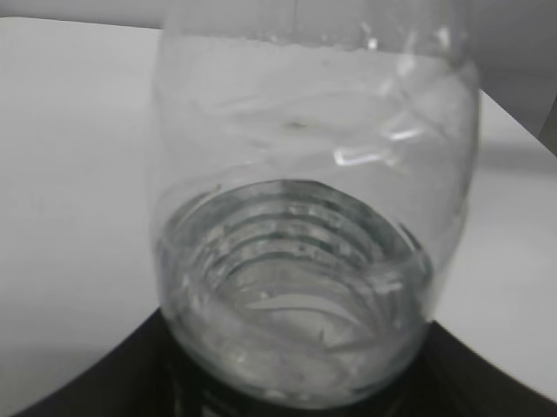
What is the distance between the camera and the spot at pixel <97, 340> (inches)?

6.1 inches.

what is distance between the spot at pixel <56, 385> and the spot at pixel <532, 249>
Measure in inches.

8.6 inches.

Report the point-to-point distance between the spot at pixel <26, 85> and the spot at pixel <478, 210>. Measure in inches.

14.1 inches.

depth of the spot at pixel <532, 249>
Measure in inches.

8.7 inches.

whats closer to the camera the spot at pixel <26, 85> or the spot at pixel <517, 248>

The spot at pixel <517, 248>.

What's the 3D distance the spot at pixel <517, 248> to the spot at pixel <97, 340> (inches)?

7.8 inches.

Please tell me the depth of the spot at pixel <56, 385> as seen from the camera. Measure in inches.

5.5 inches.

